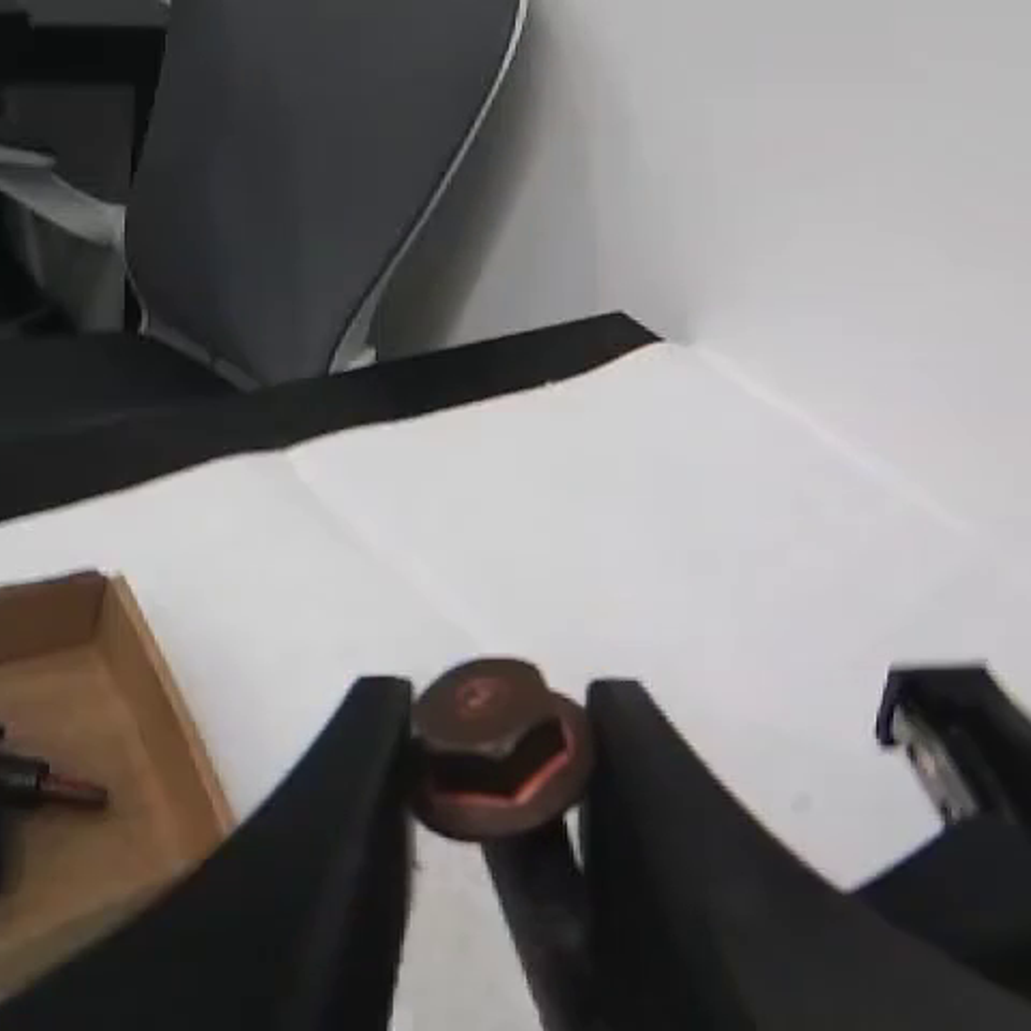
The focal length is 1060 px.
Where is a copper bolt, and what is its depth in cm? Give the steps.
Pixel: (482, 750)
Edge pixels: (501, 658), (501, 838)
Size in pixels = 838 - 658 = 180 px
True size ≈ 1.8 cm
Depth = focal length × true size / size in pixels = 1060 × 1.8 / 180 = 10.6 cm
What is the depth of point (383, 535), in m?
0.59
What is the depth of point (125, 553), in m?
0.54
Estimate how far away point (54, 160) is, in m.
1.21
